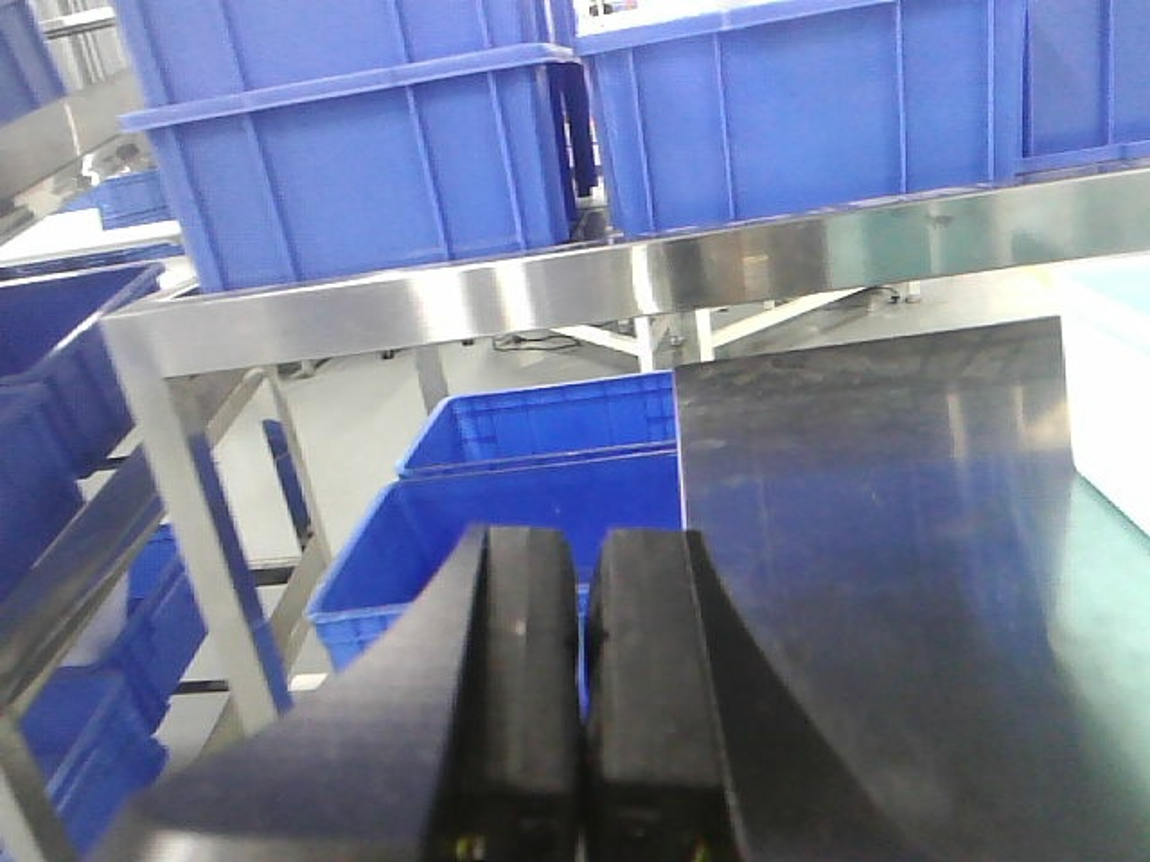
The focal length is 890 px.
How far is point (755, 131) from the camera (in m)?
0.707
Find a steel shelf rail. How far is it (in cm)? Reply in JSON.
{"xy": [166, 342], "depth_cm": 75.2}
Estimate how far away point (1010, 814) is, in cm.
27.7
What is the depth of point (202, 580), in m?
0.817
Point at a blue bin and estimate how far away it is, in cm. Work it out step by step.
Pixel: (780, 106)
Opposite edges: (598, 136), (1020, 69)
Apparent size = √((1020 - 598)² + (136 - 69)²) = 427 px
Physical size ≈ 32.1 cm
Distance from the camera = focal length × physical size / apparent size = 890 × 32.1 / 427 = 66.9 cm
